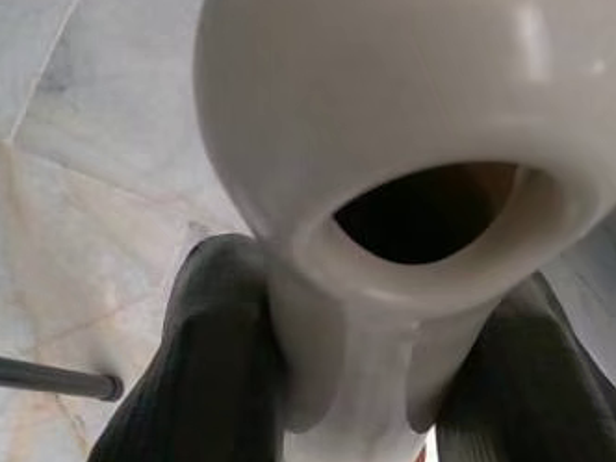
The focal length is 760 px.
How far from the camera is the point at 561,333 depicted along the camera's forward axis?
7.3 cm

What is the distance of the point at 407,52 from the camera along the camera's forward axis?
63mm

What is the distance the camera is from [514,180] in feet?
0.212

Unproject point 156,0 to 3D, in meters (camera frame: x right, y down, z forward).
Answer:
(-0.129, -0.196, 0.646)

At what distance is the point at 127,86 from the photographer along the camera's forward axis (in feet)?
2.191

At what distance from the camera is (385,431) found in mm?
89

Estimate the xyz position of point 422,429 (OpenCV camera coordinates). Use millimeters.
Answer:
(14, 25, 94)

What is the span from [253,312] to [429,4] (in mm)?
35

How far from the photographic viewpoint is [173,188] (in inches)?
27.04

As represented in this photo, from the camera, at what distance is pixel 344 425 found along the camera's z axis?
0.087 m

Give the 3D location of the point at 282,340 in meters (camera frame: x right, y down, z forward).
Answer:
(-0.003, 0.011, 0.076)

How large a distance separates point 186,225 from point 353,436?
0.617m

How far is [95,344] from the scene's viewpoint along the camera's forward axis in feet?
2.442

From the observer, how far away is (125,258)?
2.340ft

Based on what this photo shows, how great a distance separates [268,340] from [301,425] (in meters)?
0.019

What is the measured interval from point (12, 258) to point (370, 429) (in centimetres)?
70.5

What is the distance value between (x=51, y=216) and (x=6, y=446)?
0.273 m
